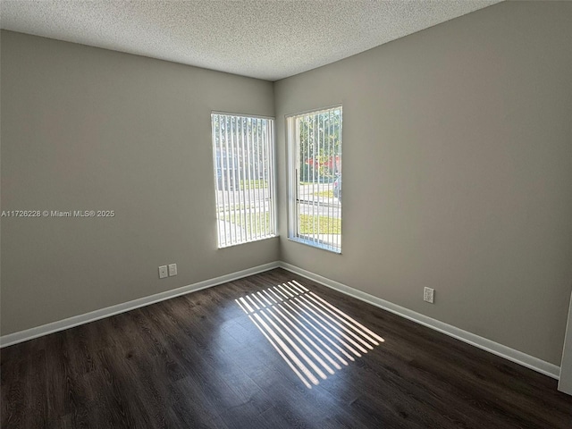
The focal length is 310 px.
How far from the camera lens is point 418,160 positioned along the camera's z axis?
2.66 m

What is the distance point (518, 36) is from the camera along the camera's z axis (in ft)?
6.65

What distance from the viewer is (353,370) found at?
7.20 ft

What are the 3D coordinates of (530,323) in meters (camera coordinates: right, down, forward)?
(1.72, 0.77, 2.17)

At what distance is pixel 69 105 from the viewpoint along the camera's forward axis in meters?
2.66

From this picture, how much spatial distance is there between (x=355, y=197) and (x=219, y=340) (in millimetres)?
1907

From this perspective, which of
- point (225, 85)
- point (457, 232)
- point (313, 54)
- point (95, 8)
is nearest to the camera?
point (95, 8)

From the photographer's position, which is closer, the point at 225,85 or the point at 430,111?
the point at 430,111

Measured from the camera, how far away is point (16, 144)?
2.46 meters

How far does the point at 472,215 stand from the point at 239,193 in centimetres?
252

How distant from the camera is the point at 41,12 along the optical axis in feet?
6.92

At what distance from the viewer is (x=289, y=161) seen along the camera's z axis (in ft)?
13.1

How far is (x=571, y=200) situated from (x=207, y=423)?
258 cm

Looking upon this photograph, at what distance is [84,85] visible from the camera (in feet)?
8.92

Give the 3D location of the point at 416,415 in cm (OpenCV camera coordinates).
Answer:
(76, 117, 180)

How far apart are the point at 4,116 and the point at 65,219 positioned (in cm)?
90

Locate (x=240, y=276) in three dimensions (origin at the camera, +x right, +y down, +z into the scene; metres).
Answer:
(-0.59, 0.81, 4.02)

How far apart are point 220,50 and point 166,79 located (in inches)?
27.7

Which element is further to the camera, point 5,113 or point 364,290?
point 364,290

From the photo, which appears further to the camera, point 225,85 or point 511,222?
point 225,85

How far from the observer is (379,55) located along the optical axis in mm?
2832

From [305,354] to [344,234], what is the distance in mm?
1424

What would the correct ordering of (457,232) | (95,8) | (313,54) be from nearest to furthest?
1. (95,8)
2. (457,232)
3. (313,54)
